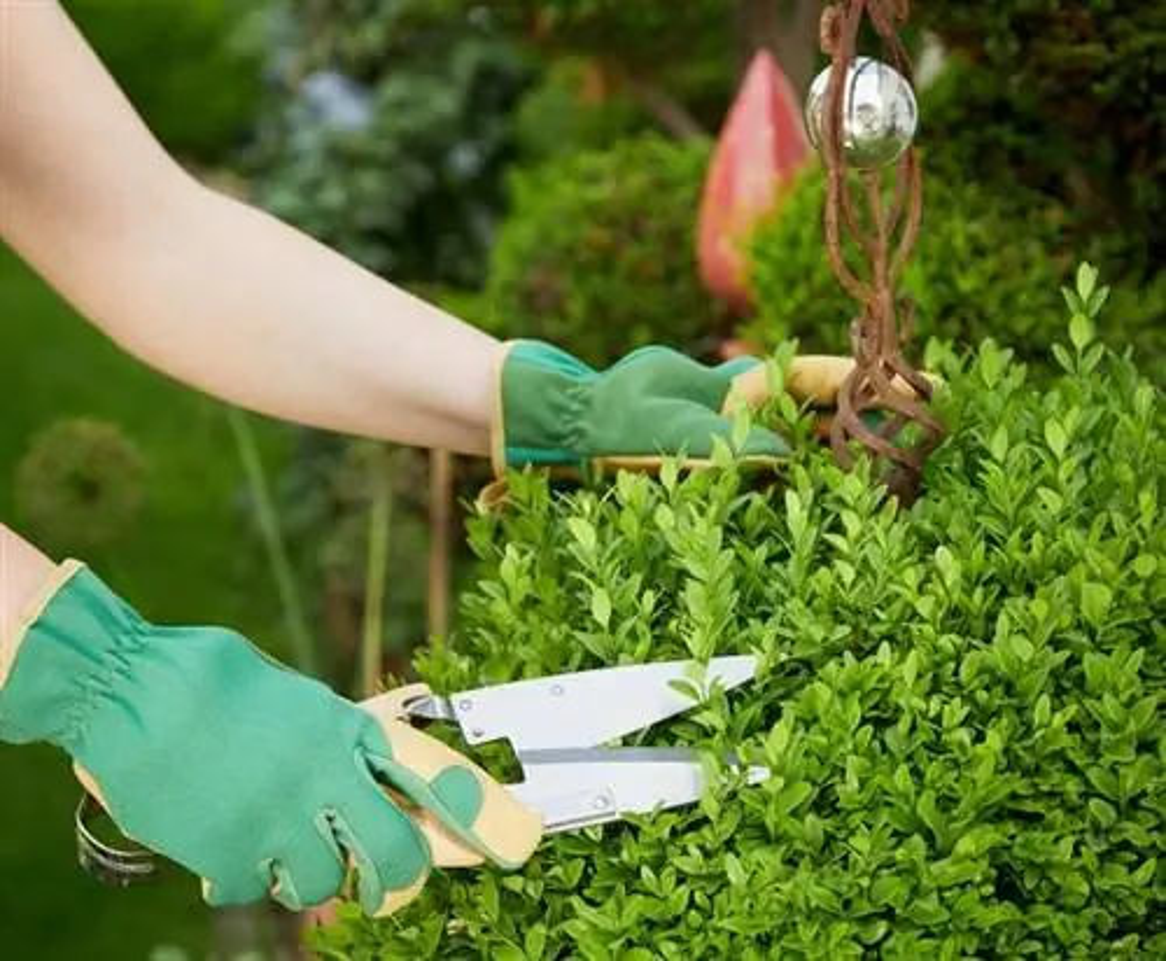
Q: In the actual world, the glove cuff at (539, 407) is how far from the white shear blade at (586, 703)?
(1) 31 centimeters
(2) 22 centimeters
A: 1
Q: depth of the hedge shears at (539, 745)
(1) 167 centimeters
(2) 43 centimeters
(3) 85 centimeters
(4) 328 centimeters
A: 1
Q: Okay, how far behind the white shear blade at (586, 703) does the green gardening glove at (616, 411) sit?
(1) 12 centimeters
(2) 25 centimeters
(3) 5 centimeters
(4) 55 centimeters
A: 2
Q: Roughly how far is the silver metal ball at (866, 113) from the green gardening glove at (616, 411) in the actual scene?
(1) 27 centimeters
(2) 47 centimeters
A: 1
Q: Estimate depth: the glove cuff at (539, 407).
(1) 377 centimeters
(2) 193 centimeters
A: 2
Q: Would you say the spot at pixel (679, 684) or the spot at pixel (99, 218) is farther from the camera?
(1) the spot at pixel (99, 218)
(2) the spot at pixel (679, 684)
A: 1
